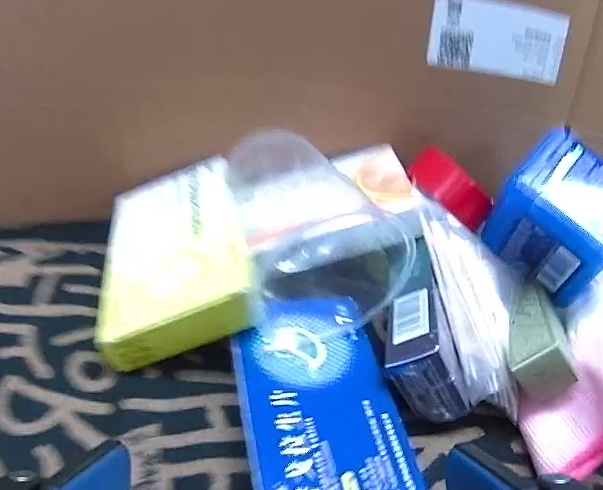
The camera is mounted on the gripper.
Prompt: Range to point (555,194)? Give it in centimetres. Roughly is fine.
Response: Approximately 21 cm.

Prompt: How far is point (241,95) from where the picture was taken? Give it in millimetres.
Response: Approximately 279 mm.

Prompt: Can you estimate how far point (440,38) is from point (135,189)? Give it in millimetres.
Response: Approximately 191 mm.

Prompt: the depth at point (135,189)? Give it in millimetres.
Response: Approximately 303 mm.

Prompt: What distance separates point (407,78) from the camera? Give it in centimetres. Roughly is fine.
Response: Approximately 28 cm.

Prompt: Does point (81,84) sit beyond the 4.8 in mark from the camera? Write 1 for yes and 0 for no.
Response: 1

